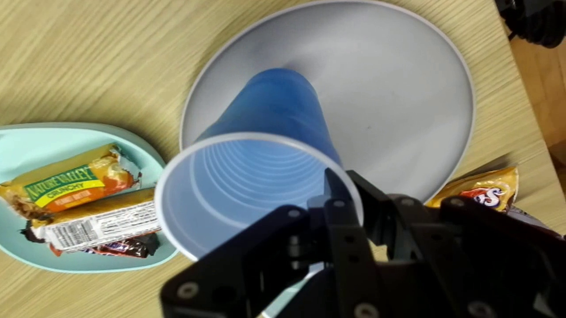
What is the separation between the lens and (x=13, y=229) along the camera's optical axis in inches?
12.94

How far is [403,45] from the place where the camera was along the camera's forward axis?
0.253m

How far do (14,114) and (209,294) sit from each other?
0.950 feet

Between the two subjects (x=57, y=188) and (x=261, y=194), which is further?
(x=57, y=188)

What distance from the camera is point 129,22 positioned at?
23.5 cm

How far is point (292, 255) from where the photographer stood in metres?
0.117

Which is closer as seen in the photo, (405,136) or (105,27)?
(105,27)

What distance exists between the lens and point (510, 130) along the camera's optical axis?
0.317m

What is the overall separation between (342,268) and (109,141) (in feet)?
0.899

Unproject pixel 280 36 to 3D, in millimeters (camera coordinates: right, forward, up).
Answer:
(-4, 241, 89)

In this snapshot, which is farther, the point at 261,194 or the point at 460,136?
the point at 460,136

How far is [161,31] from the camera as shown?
24.1cm

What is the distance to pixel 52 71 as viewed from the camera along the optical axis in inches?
9.91

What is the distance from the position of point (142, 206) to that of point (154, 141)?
0.209 ft

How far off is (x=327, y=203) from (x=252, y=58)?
166mm

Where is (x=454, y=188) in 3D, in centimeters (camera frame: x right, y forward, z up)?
(18.2, 35.0, -3.6)

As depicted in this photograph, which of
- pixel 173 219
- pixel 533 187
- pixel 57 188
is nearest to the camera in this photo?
pixel 173 219

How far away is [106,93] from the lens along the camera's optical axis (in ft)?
0.872

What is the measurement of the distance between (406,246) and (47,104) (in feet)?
0.973

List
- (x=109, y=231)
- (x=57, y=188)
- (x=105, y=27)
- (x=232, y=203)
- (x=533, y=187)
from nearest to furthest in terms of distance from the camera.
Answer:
(x=232, y=203) < (x=105, y=27) < (x=57, y=188) < (x=109, y=231) < (x=533, y=187)

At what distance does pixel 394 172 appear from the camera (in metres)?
0.334

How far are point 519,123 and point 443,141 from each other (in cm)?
7.7

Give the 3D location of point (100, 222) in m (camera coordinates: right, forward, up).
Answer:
(-0.173, 0.301, -0.063)
